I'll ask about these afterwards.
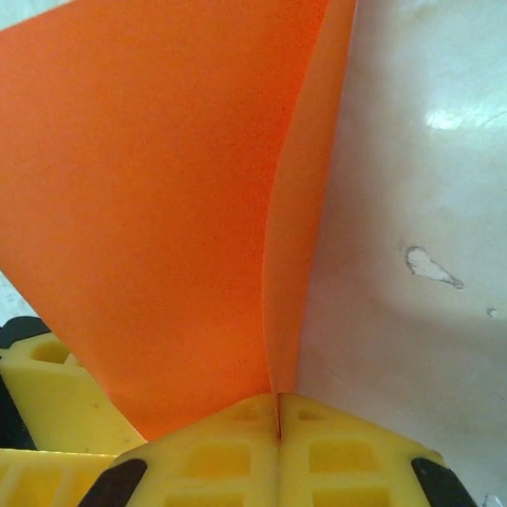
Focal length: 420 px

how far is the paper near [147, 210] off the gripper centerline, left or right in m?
0.033 metres left
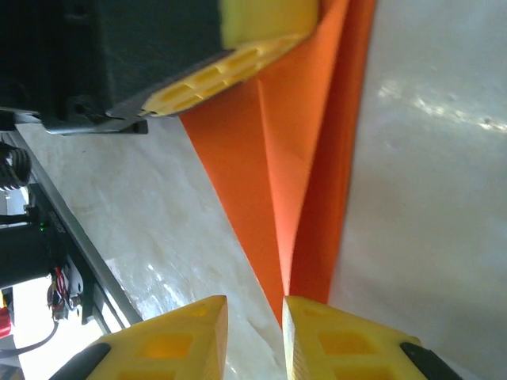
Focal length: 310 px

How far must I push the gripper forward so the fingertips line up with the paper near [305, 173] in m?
about 0.035 metres
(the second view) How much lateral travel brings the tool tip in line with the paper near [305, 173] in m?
0.018 metres right
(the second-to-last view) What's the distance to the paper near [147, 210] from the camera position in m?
about 0.106 metres
